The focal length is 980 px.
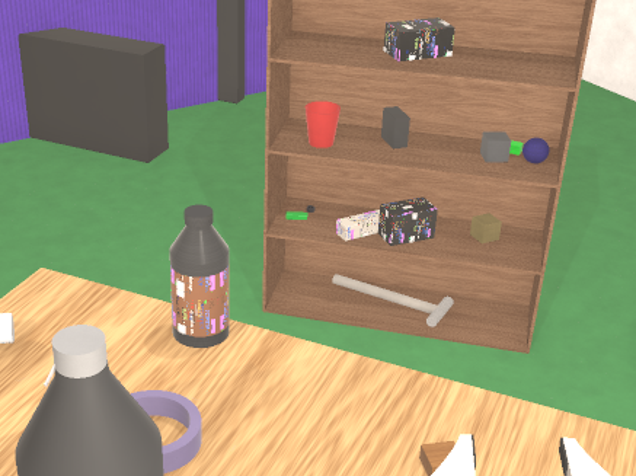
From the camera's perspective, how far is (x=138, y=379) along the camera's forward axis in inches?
40.14

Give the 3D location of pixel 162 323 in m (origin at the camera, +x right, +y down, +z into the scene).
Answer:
(-0.178, 0.098, 1.111)

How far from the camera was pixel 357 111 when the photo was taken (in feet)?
7.73

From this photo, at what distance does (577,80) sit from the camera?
202.0 cm

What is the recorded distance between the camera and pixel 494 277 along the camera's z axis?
2.49 metres

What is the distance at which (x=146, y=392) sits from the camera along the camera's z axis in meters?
0.96

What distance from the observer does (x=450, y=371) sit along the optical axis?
2256mm

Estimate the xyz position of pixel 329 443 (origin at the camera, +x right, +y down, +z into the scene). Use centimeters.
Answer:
(1.1, 19.8, 94.7)

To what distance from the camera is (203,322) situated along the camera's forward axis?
105.8cm

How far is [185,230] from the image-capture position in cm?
103.0

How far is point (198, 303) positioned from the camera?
104.5cm
